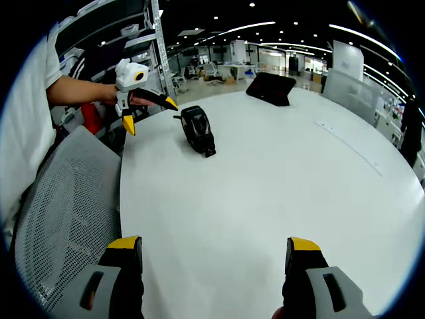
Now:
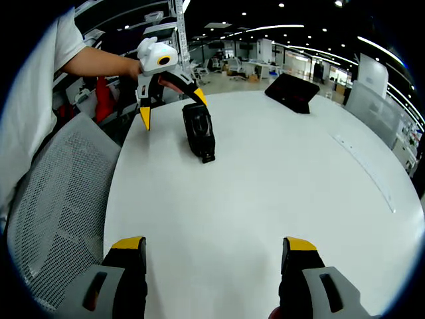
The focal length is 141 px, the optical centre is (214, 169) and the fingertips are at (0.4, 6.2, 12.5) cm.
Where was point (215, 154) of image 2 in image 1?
[216, 148]
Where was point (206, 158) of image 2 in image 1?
[208, 152]
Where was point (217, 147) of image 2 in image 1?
[216, 143]
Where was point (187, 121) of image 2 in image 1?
[187, 123]
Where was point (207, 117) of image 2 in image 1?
[205, 117]
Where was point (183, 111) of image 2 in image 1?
[182, 115]
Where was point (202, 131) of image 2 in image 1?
[202, 130]
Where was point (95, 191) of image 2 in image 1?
[102, 202]
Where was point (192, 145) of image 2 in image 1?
[193, 144]
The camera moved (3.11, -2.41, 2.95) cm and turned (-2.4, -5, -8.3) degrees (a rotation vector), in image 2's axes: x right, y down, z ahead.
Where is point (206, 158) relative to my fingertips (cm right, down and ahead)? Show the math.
Same point in image 1: (208, 152)
Lens distortion: small
With the camera's turn undone = (208, 152) rotated by (2.4, 5, 8.3) degrees = (223, 146)
Parallax in x = 223 − 206 = 17 px
Pixels from centre = 223 − 214 = 9 px
Depth = (focal length × move right − pixels from centre × move ahead) ÷ parallax = (141 × 3.11 − 9 × 2.95) ÷ 17 = (438.51 − 26.55) ÷ 17 = 411.96 ÷ 17 = 24.2 cm
Right of the camera = (x − centre x) × depth ÷ focal length = (206 − 214) × 24.2 ÷ 141 = -1.4 cm
Down from the camera = (y − centre y) × depth ÷ focal length = (158 − 169) × 24.2 ÷ 141 = -1.9 cm
Offset = (right, down, depth) − fingertips = (-1.4, -1.9, 24.2) − (0.4, 6.2, 12.5) = (-1.8, -8.1, 11.7) cm
Is that point where the fingertips would close? no
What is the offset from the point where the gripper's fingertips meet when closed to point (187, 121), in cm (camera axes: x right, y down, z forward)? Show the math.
Same point in image 1: (187, 123)
Lens distortion: small
With the camera's turn undone = (187, 123) rotated by (2.4, 5, 8.3) degrees = (207, 114)
Parallax in x = 207 − 187 = 20 px
Pixels from centre = 207 − 214 = -7 px
Depth = (focal length × move right − pixels from centre × move ahead) ÷ parallax = (141 × 3.11 − (-7) × 2.95) ÷ 20 = (438.51 − (-20.65)) ÷ 20 = 459.16 ÷ 20 = 23.0 cm
Right of the camera ≈ -4.7 cm
Down from the camera ≈ -8.1 cm
Offset = (right, down, depth) − fingertips = (-4.7, -8.1, 23.0) − (0.4, 6.2, 12.5) = (-5.1, -14.3, 10.5) cm
Is that point where the fingertips would close? no
